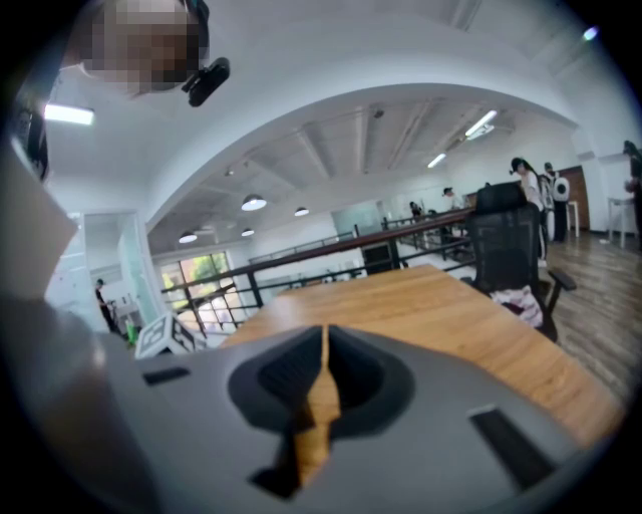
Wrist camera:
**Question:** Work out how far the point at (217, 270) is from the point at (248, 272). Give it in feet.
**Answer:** 20.4 ft.

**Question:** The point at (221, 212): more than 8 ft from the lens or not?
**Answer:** Yep.

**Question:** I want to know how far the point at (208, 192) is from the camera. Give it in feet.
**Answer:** 13.4 ft.

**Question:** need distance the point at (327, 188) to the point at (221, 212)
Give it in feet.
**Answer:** 14.9 ft.

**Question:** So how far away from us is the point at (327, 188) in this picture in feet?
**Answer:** 20.1 ft.

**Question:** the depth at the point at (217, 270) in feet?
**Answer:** 19.5 ft.

